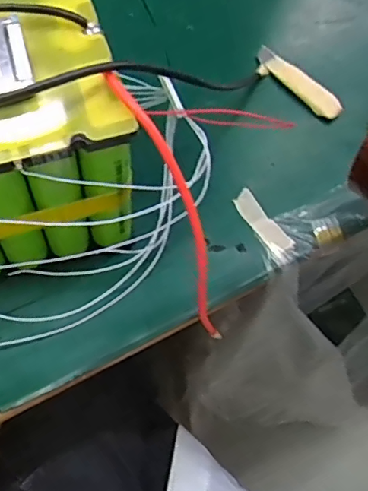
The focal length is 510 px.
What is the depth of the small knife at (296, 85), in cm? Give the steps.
Opposite edges: (257, 55), (339, 114)
Actual size across the line of sight ≈ 9.7 cm
Apparent size = √((339 - 257)² + (114 - 55)²) = 101 px
Distance = focal length · actual size / apparent size = 510 · 9.7 / 101 = 49.0 cm
